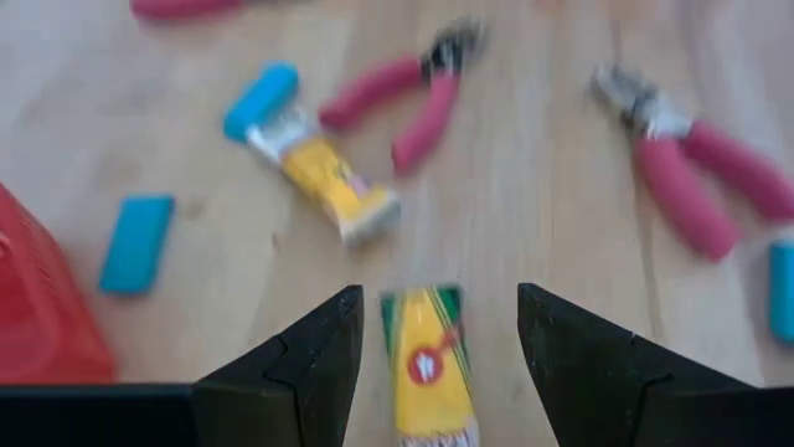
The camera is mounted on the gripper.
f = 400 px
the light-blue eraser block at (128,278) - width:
0.023 metres
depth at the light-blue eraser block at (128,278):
0.184 metres
